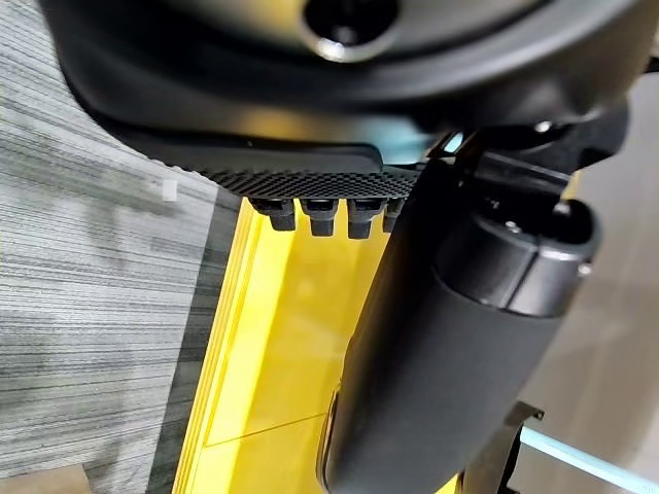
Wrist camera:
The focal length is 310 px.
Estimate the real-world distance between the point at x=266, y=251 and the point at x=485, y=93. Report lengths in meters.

About 0.499 m.

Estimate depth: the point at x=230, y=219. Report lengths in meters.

About 0.664 m.

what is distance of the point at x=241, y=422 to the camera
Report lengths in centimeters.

About 55.5 cm.

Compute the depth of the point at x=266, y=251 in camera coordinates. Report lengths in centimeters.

About 52.0 cm.

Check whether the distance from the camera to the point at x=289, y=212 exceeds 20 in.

No.

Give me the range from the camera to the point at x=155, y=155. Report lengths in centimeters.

About 6.3 cm.

